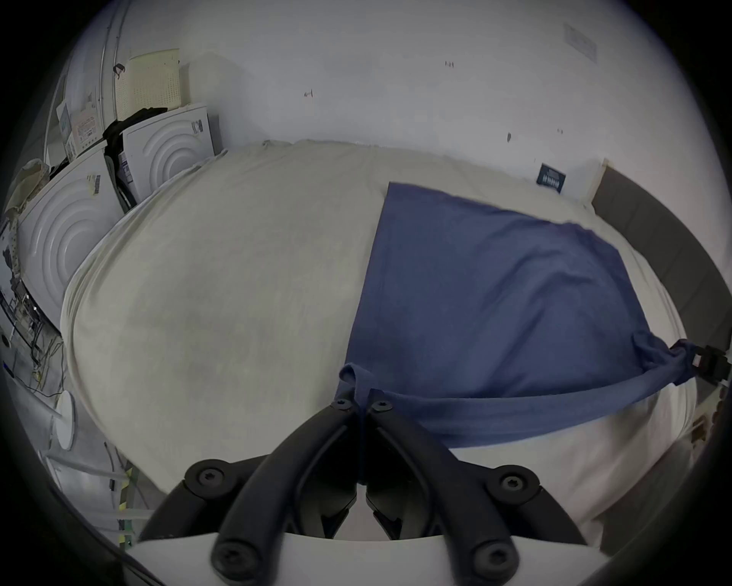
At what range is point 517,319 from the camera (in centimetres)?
19.7

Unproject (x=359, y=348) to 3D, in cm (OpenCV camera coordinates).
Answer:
(-0.6, 4.5, 17.4)

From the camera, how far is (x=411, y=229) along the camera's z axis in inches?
11.09

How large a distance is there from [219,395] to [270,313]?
91 millimetres

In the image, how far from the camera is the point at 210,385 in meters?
0.141

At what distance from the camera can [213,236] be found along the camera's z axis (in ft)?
0.918

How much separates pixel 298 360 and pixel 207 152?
1385 mm

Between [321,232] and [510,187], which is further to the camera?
[510,187]

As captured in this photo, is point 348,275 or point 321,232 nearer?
point 348,275

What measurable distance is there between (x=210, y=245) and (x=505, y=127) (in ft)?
3.942

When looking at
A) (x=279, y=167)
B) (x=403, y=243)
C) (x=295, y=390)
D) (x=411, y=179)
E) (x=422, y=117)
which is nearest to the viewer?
(x=295, y=390)

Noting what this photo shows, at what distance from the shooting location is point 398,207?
32.2 cm

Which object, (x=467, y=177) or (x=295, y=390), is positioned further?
(x=467, y=177)

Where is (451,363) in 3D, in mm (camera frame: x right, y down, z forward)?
(71, 58, 167)

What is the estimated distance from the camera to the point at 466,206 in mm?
339

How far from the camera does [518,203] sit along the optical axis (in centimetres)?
45.3

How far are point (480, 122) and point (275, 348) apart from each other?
3.785 feet

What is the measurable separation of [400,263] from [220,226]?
30.0 centimetres

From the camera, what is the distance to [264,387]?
0.486 feet

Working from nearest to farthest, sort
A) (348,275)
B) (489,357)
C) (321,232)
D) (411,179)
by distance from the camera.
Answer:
(489,357)
(348,275)
(321,232)
(411,179)

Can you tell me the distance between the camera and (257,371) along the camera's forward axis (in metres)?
0.156

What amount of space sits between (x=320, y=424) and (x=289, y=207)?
346 millimetres

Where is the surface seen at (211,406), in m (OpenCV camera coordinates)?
(-0.125, 0.090, 0.130)
